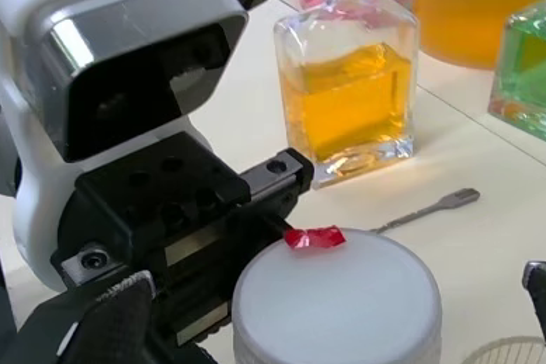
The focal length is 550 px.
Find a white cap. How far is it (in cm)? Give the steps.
Location: (337, 325)
Endpoints: (235, 342), (440, 342)
Apparent span = 440 - 235 = 205 px
Actual span ≈ 4.1 cm
Depth = focal length · actual span / apparent span = 550 · 4.1 / 205 = 11.0 cm
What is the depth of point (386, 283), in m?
0.116
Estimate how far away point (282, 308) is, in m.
0.112
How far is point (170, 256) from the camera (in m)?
0.134
